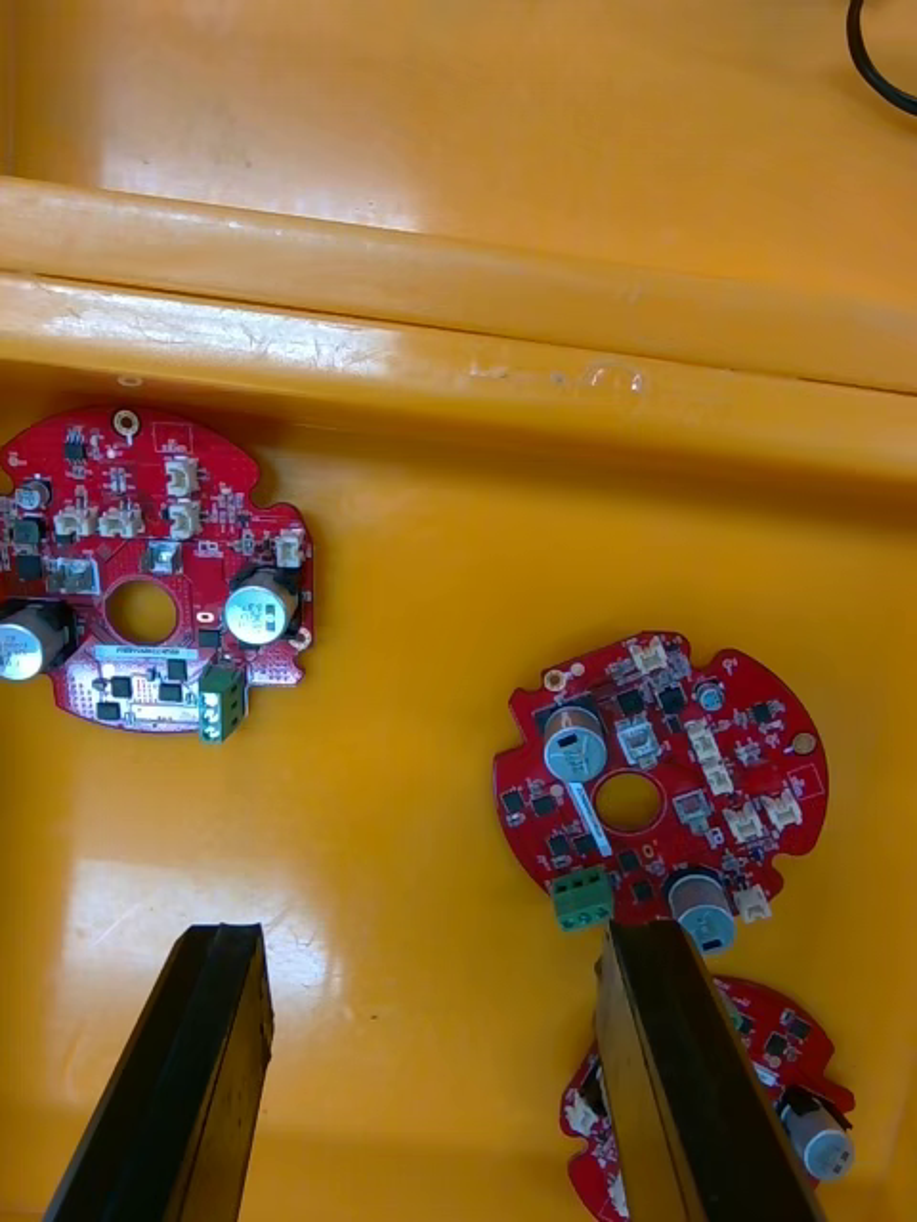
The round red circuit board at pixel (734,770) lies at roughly 20.6 centimetres from the camera.
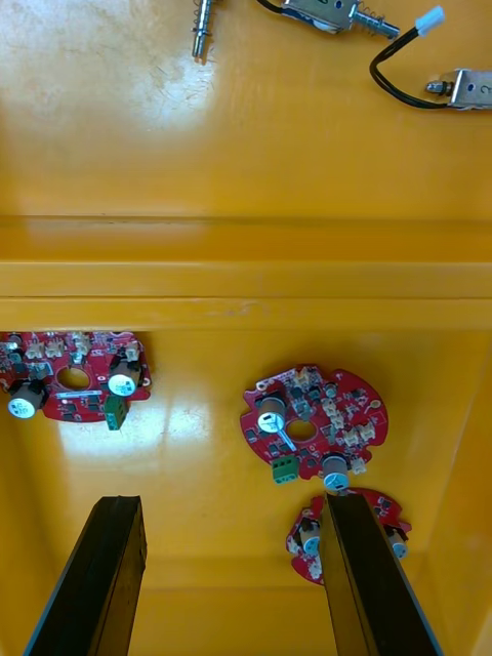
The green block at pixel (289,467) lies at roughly 26.3 centimetres from the camera.
